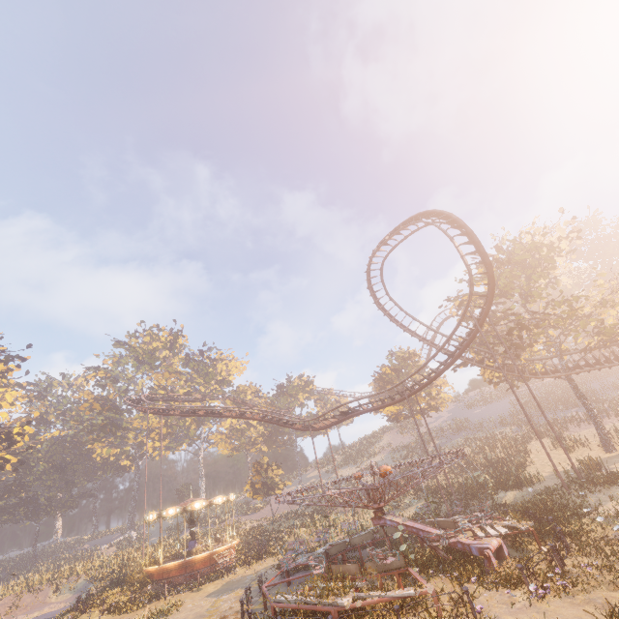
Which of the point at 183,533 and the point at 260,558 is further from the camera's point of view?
the point at 183,533

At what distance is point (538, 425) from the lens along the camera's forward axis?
3728 cm

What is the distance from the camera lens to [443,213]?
25031 mm

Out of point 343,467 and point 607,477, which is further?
point 343,467

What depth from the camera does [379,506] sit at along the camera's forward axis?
15.1 m

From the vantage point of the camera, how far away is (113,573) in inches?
1177

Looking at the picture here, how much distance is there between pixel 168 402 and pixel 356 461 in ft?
135

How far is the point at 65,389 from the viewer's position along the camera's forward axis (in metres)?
77.9

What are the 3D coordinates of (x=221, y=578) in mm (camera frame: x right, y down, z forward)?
(-6233, 18970, 21797)

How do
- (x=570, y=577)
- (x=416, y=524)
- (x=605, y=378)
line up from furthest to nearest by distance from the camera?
(x=605, y=378) → (x=416, y=524) → (x=570, y=577)

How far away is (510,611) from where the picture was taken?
27.5 feet

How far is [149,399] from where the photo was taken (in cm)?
4950

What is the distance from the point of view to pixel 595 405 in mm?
36281

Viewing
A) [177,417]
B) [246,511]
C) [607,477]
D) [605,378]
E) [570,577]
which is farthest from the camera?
[177,417]

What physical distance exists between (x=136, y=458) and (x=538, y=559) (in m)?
71.2

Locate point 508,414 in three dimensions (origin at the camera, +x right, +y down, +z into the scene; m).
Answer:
(32.19, 17.00, 50.12)

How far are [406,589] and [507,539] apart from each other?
6.66m

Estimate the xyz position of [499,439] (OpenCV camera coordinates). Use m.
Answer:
(23.16, 15.85, 37.72)

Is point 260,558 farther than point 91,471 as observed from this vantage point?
No

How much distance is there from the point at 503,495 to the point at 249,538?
87.5 ft

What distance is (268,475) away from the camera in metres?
42.1

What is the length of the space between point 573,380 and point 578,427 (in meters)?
10.2

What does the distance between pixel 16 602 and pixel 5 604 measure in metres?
0.86
